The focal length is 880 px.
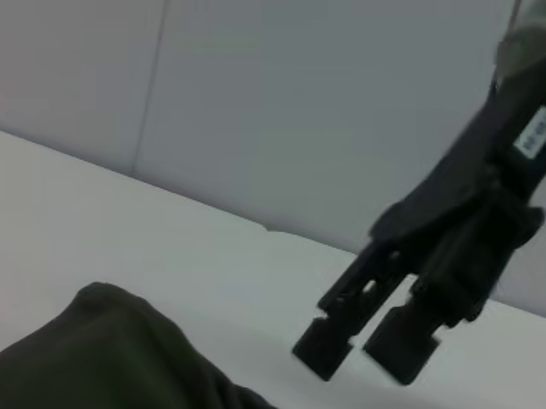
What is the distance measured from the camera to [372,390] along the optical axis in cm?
57.3

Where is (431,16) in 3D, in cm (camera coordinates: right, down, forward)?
(15.0, -17.9, 83.6)

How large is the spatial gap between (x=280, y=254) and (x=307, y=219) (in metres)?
0.09

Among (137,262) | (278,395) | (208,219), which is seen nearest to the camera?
(278,395)

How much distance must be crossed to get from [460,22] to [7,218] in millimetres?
449

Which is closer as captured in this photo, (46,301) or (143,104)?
(46,301)

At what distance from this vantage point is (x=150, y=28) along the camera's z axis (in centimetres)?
97.1

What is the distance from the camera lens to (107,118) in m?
1.01

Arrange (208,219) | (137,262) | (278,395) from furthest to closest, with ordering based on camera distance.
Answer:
(208,219) → (137,262) → (278,395)

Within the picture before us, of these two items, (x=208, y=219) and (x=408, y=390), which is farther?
(x=208, y=219)

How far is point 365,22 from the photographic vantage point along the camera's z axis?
0.86 m

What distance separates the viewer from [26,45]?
1.04 m

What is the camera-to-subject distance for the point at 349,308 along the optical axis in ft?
1.39

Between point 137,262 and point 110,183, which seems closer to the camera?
point 137,262

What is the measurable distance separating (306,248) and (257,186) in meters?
0.10

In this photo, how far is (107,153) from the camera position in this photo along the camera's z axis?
101.9 cm

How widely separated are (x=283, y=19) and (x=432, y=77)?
17.0cm

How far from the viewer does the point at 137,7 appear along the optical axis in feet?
3.20

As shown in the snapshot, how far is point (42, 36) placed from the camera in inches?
40.70

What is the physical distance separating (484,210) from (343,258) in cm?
48.4

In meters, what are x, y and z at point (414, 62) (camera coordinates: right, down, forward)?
(0.136, -0.137, 0.848)

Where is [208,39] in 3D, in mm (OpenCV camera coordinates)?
(-70, -179, 943)

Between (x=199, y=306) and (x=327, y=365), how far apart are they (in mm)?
240
